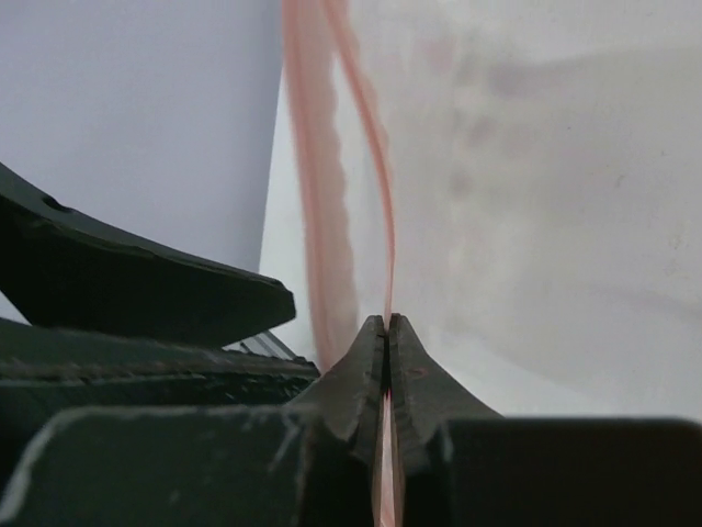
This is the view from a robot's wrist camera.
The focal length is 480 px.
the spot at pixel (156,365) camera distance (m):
0.108
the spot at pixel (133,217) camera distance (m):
0.648
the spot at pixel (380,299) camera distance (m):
0.418
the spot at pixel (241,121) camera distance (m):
0.679
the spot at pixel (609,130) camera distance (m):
0.241
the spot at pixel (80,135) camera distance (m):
0.601
